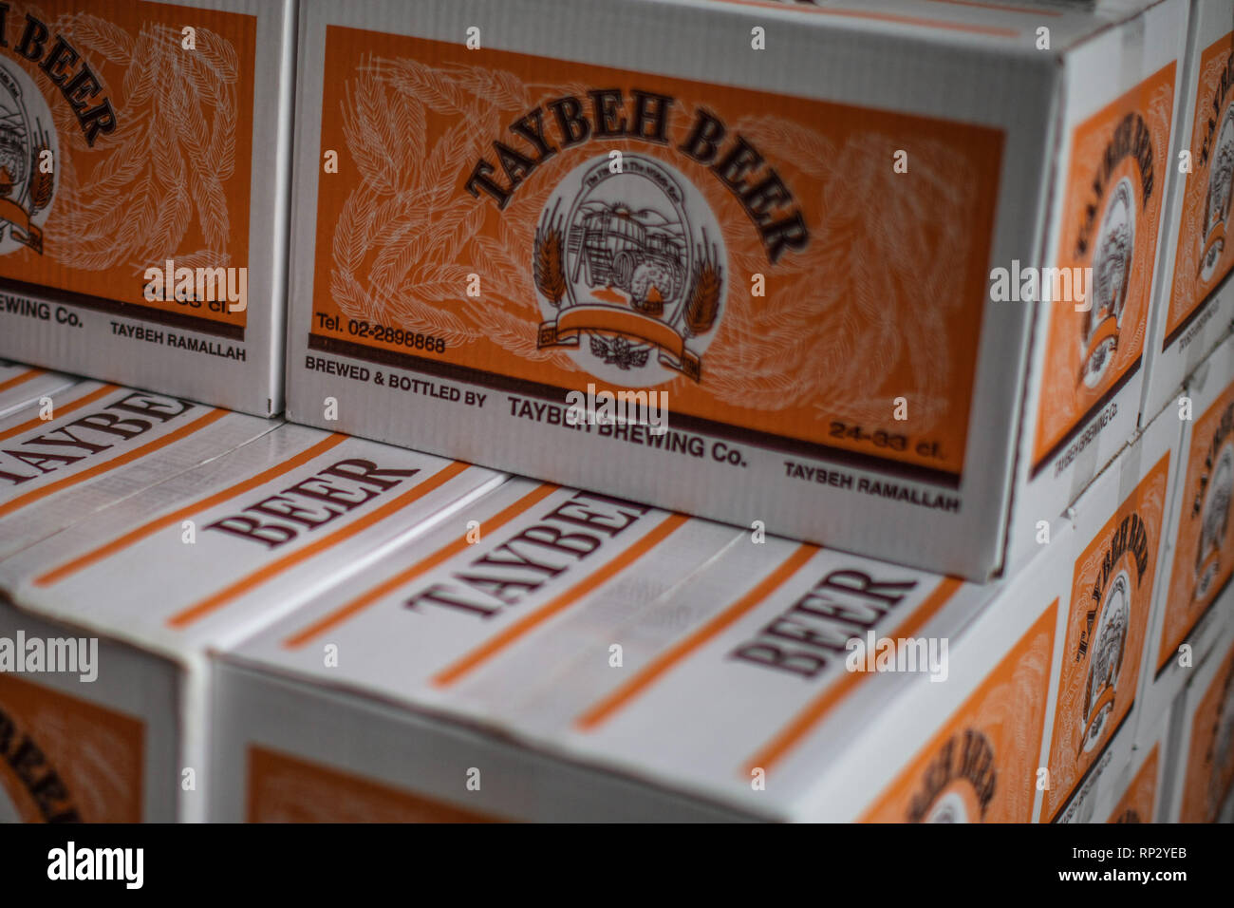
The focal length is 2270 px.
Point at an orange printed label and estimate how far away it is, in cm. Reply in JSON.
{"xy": [654, 243], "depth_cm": 115.1}
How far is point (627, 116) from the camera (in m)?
1.142
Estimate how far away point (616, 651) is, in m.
1.041
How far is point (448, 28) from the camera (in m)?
1.175
